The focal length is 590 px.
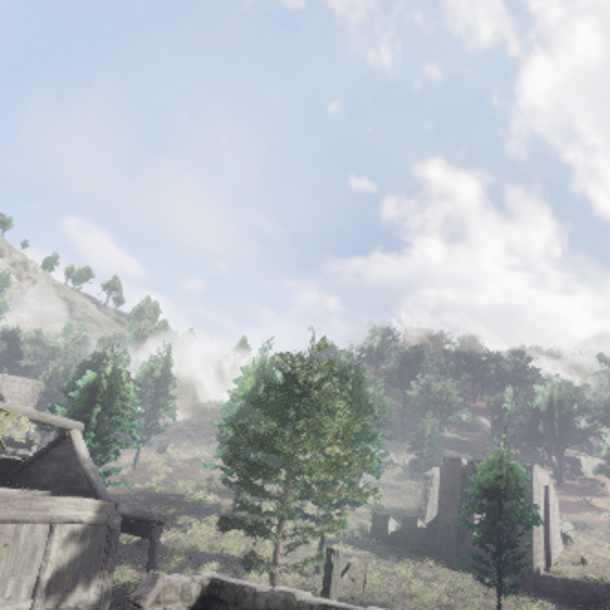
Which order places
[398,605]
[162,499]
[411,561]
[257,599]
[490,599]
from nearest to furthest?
[257,599], [398,605], [490,599], [411,561], [162,499]

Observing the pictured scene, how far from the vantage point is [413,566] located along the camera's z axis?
35.3 m

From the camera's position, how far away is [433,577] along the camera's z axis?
110ft

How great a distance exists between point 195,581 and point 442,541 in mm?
28873

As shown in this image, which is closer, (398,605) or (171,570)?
(398,605)

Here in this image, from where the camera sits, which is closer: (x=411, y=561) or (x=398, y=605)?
(x=398, y=605)

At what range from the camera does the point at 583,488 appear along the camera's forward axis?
72.6 metres

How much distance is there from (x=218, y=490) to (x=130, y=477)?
890cm

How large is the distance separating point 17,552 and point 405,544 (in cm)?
2514

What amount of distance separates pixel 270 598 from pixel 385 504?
4505cm

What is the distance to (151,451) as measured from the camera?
82968 mm

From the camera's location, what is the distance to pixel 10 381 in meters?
51.8

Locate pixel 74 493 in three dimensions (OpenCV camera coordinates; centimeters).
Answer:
(-890, 730, 2646)

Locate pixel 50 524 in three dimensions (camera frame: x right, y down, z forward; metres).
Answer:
(-8.42, 7.30, 22.91)

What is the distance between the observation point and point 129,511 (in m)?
25.0

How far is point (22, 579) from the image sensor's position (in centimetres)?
2217

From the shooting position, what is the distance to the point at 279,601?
40.4 feet

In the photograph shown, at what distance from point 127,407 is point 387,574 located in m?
17.4

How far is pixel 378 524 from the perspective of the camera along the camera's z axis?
135 feet

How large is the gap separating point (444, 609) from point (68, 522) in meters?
17.3

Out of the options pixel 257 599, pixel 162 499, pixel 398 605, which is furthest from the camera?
pixel 162 499

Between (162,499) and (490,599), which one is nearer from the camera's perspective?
(490,599)

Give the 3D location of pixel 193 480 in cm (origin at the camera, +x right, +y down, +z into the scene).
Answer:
(-942, 1541, 5785)
